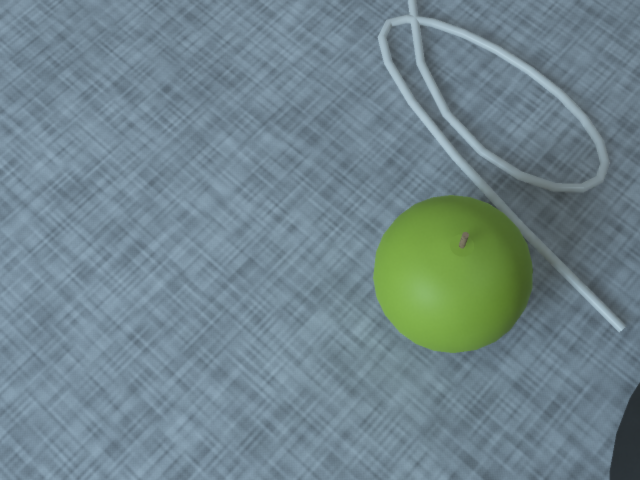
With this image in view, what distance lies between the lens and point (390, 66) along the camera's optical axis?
1.442ft

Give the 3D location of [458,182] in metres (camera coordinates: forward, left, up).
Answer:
(0.418, -0.066, 0.027)

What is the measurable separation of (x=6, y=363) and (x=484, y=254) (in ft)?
0.69

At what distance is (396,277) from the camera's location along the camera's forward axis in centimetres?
34.6

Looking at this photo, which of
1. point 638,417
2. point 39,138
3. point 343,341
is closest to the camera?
point 638,417

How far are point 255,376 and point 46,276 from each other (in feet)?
0.35

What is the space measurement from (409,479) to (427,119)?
0.17 meters

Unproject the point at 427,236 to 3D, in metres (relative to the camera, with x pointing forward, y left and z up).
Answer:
(0.343, -0.042, 0.001)

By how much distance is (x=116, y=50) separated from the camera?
451mm

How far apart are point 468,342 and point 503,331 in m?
0.01

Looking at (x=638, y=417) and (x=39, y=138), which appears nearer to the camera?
(x=638, y=417)

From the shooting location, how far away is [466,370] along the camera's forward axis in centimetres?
38.2

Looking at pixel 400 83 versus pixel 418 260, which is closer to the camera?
pixel 418 260

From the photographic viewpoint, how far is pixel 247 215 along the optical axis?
413 mm

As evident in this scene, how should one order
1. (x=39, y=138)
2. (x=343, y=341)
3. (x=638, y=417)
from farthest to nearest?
(x=39, y=138) > (x=343, y=341) > (x=638, y=417)

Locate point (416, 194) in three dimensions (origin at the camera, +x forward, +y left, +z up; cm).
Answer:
(41.6, -4.6, 2.2)

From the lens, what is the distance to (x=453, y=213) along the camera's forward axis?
348mm

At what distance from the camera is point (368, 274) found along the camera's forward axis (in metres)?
0.40

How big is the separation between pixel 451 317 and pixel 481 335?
16mm

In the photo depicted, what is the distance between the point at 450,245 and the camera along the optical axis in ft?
1.11

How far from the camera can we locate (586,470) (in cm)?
36.4

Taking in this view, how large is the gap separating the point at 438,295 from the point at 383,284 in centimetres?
2.6

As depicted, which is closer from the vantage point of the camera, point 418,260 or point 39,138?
point 418,260
